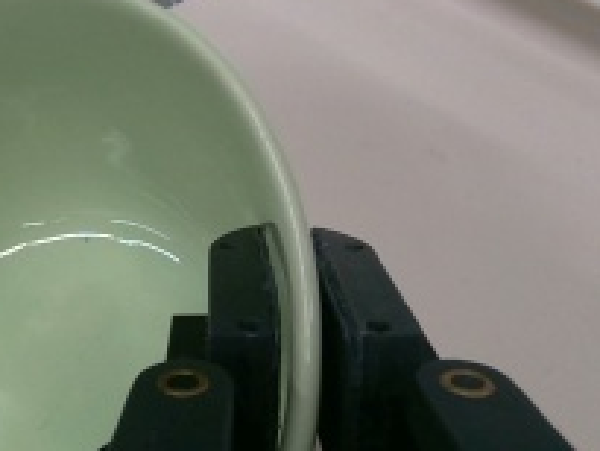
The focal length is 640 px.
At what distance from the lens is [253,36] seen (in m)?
0.176

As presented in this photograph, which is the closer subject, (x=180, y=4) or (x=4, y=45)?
(x=4, y=45)

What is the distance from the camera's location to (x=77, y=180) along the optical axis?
0.136 m

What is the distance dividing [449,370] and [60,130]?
0.088 metres

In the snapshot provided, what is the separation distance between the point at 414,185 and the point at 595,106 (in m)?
0.046

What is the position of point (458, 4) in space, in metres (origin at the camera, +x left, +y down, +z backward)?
(-0.040, -0.057, -0.172)

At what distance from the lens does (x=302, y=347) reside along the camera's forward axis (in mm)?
75

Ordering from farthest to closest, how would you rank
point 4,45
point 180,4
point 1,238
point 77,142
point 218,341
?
point 180,4 → point 1,238 → point 77,142 → point 4,45 → point 218,341

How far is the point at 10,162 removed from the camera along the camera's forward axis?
132 millimetres

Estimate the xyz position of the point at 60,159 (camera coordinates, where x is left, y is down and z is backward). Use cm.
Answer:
(5.1, -1.4, -13.0)

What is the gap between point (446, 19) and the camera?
0.561ft

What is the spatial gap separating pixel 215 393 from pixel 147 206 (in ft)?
0.251

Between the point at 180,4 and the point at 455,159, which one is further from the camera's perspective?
the point at 180,4

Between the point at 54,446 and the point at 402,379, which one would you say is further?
the point at 54,446

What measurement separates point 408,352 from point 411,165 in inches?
3.43

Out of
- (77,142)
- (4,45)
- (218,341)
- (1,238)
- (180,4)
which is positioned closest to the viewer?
(218,341)

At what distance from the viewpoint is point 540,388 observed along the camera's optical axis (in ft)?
0.439

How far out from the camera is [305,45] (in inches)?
6.80

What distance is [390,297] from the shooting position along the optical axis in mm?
82

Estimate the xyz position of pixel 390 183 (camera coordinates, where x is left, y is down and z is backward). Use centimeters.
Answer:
(-2.1, -1.0, -15.5)

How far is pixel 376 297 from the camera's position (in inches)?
3.23

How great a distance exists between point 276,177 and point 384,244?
0.071 metres

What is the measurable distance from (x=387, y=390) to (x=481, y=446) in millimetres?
16
